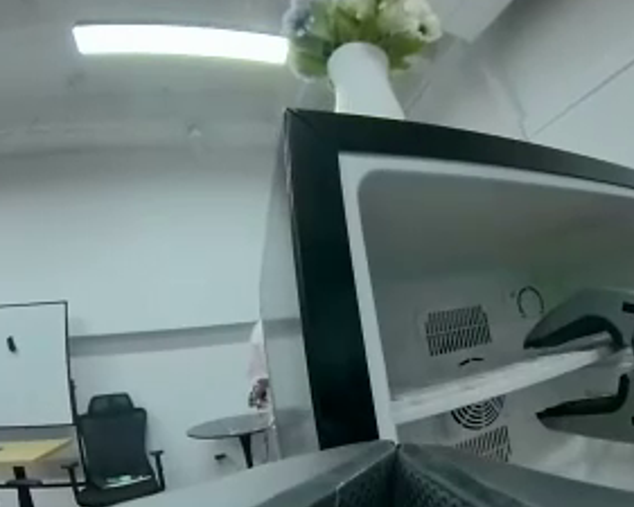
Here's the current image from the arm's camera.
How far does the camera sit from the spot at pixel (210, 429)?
2.2 m

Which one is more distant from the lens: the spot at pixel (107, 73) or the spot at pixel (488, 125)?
the spot at pixel (107, 73)

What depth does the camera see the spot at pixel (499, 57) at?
1.9 m

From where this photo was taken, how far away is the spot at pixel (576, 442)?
0.3 m

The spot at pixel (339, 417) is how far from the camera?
0.1 m

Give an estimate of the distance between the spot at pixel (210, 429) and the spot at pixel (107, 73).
2.7 m

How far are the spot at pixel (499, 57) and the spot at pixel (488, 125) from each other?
0.5 m

